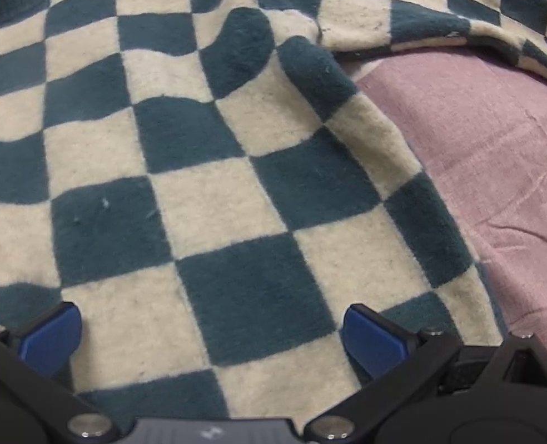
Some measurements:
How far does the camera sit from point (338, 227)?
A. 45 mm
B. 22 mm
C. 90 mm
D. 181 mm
D.
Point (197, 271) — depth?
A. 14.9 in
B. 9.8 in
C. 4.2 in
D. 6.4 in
D.
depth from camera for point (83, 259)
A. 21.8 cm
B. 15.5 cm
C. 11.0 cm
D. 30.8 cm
B.
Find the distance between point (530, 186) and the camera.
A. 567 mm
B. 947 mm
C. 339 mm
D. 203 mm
D.
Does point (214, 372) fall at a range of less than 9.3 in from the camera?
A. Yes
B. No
A.
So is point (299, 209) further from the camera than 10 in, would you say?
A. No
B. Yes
A.
